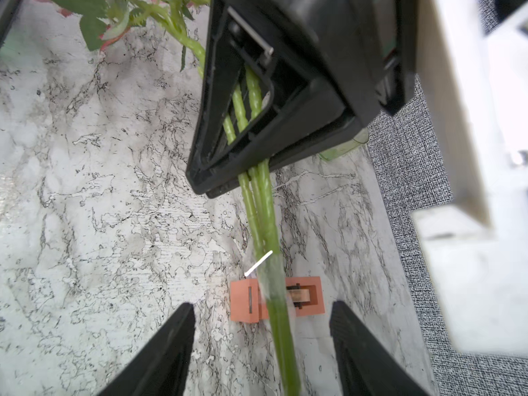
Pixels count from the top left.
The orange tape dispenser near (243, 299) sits 0.19 metres from the gripper's fingertips.
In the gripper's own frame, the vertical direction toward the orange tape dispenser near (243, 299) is down.
